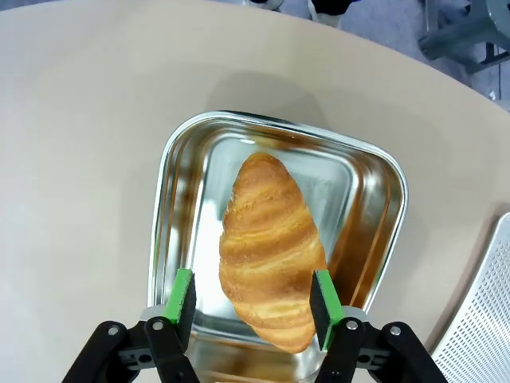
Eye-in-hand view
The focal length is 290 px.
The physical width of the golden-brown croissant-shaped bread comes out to 6 cm.
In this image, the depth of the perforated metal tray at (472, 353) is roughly 24 cm.
